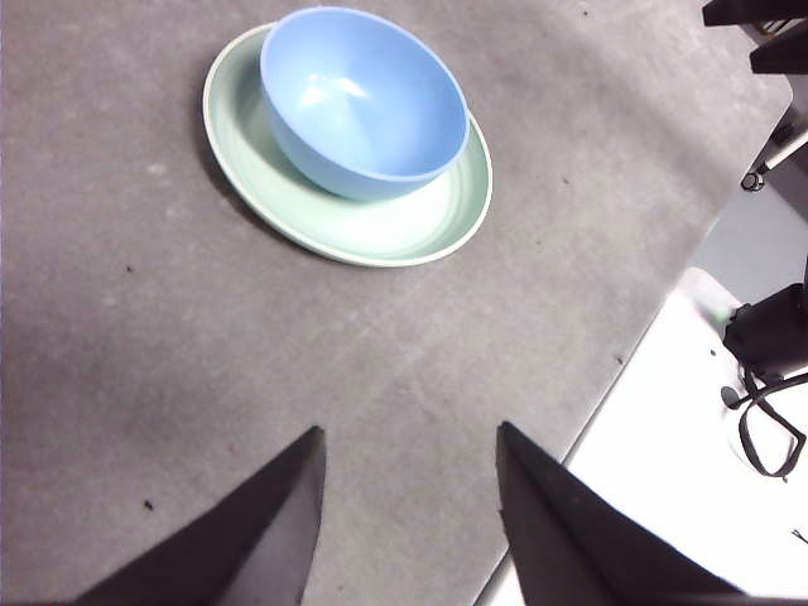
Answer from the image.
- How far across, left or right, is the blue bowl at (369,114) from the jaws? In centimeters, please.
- Left: 3.4cm
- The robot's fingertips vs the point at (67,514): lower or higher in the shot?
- Higher
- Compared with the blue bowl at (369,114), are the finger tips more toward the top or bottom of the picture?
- Bottom
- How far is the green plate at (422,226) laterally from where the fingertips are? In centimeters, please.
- Right: 0.5cm
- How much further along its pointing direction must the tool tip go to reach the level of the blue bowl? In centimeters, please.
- 34.1cm
